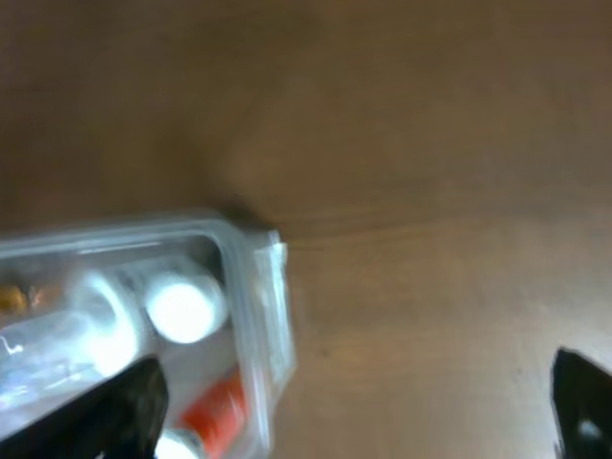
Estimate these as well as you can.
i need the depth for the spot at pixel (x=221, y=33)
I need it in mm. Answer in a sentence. The z-distance from the camera to the spot at pixel (x=221, y=33) is 306mm.
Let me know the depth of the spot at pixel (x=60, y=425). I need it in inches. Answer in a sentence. The z-distance from the camera to the spot at pixel (x=60, y=425) is 2.7in.
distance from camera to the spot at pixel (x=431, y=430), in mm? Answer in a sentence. The spot at pixel (x=431, y=430) sits 289mm from the camera.
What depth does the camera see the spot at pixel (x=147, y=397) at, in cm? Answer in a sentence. The spot at pixel (x=147, y=397) sits 8.9cm from the camera.
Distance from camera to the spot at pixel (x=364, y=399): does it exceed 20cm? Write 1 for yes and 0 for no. 1
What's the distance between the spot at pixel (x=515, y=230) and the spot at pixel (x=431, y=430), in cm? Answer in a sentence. The vector from the spot at pixel (x=515, y=230) to the spot at pixel (x=431, y=430) has a length of 15.4cm.
